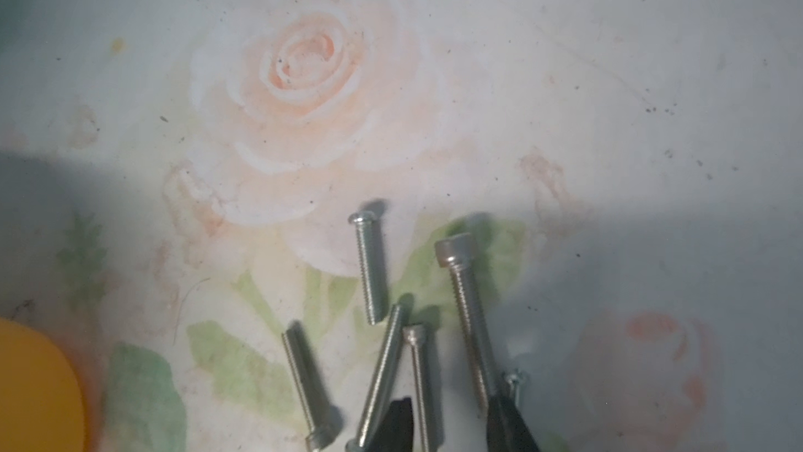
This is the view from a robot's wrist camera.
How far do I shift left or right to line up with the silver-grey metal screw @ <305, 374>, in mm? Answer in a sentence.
The sideways correction needed to align the end effector with the silver-grey metal screw @ <305, 374> is 45 millimetres to the left.
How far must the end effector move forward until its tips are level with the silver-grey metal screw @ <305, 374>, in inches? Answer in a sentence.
The approach-axis offset between the TCP and the silver-grey metal screw @ <305, 374> is 0.8 inches.
